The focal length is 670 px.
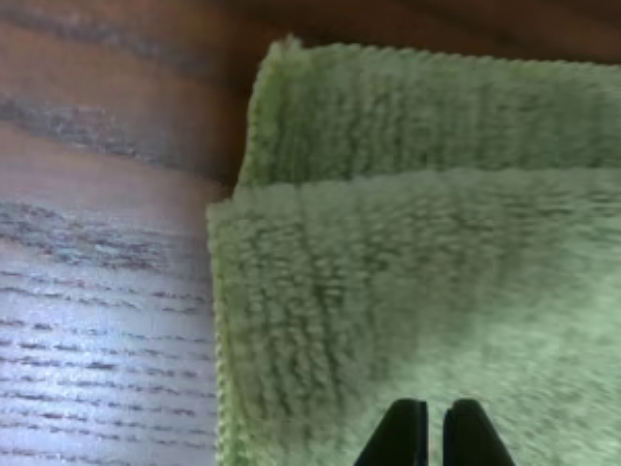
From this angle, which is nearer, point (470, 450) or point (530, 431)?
point (470, 450)

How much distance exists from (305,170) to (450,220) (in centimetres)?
2.6

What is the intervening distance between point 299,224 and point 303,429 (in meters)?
0.04

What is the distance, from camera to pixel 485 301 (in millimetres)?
118

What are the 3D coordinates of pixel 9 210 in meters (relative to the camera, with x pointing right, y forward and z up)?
(-0.049, 0.121, 0.004)

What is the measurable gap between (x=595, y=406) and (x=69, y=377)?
10.0cm

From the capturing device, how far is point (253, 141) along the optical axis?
0.12 meters

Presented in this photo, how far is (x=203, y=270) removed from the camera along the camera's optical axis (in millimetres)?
126

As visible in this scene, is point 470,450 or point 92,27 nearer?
point 470,450

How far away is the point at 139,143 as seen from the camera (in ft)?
0.39

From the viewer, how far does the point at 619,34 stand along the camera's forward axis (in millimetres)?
118

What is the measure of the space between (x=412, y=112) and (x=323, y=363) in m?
0.05

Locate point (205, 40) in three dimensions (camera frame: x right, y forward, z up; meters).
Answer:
(-0.017, 0.115, 0.032)

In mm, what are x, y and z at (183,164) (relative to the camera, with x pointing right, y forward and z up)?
(-21, 121, 12)

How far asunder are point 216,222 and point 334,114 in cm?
2.7

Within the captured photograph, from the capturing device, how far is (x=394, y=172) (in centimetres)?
11.8

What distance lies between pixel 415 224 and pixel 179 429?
2.36 inches

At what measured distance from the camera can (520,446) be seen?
0.13 metres

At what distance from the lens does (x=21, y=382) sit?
129 mm

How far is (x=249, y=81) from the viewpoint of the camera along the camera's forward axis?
117 mm
